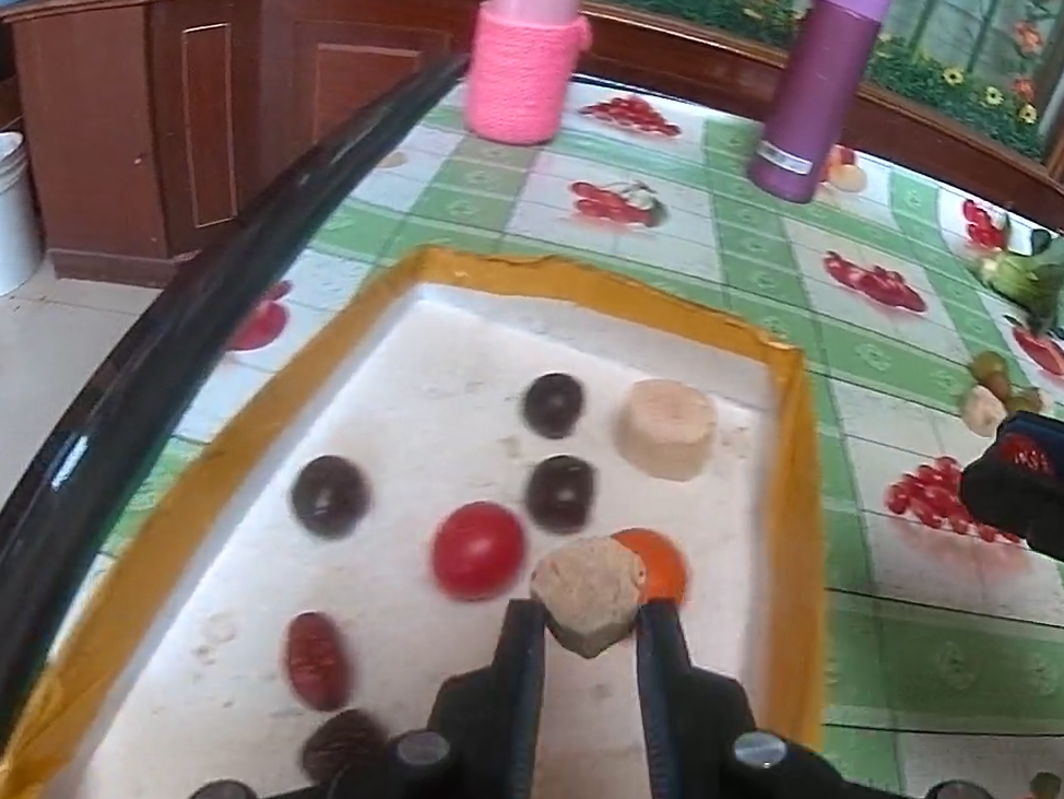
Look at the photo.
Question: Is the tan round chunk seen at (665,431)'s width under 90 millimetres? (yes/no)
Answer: yes

